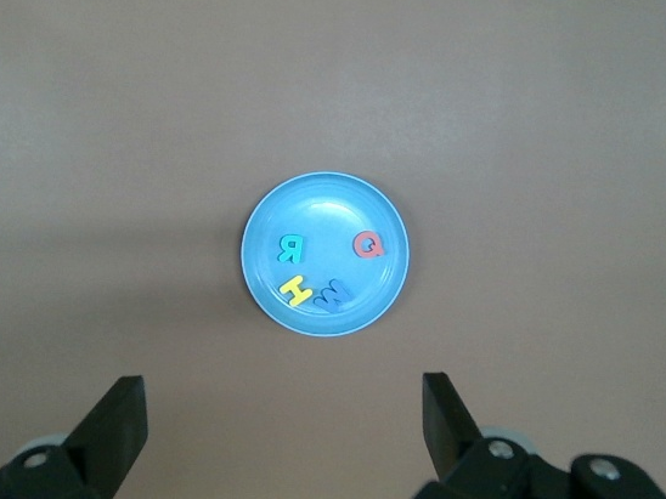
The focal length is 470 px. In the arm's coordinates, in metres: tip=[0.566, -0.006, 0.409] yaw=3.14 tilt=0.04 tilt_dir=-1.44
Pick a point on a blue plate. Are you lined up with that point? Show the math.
Blue plate: pixel (326, 238)
Where the gripper would land: (306, 233)
Error right in the picture ≈ 0.024 m
Error up in the picture ≈ -0.006 m
Picture right, in the arm's axes = (cos(yaw), sin(yaw)) = (cos(3.14), sin(3.14)) = (-1.000, 0.002)
Picture up, in the arm's axes = (-sin(yaw), cos(yaw)) = (-0.002, -1.000)
Move = error right × picture right + error up × picture up = 0.024 × (-1.000, 0.002) + (-0.006) × (-0.002, -1.000) = (-0.024, 0.006) m
Goal = tip + move = (0.566, -0.006) + (-0.024, 0.006) = (0.542, 0.000) m
Length of the move = √((-0.024)² + 0.006²) = 0.025 m
Lined up (within 0.02 m)? 0.025 ≥ 0.02, so no
